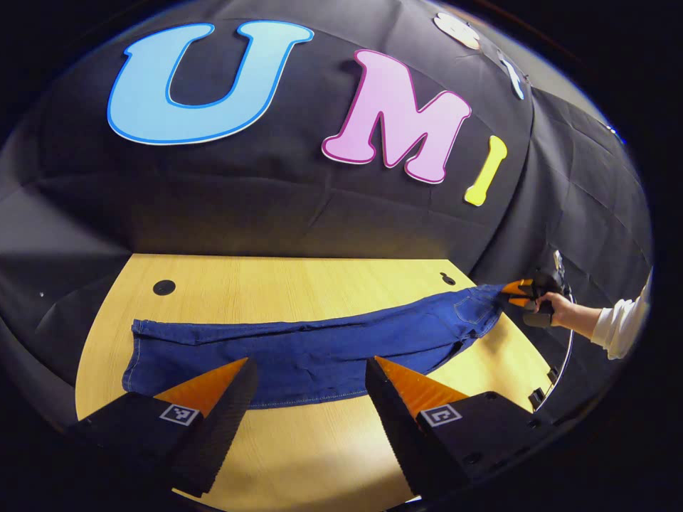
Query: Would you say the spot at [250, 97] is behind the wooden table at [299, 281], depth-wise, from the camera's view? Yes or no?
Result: No
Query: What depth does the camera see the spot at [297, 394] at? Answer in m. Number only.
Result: 0.280
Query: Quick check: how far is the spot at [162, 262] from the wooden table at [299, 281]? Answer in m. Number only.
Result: 0.341
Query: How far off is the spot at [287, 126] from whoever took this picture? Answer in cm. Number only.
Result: 31.0
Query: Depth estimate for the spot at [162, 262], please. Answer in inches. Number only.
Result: 16.3
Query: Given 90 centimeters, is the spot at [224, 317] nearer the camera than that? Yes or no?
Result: Yes
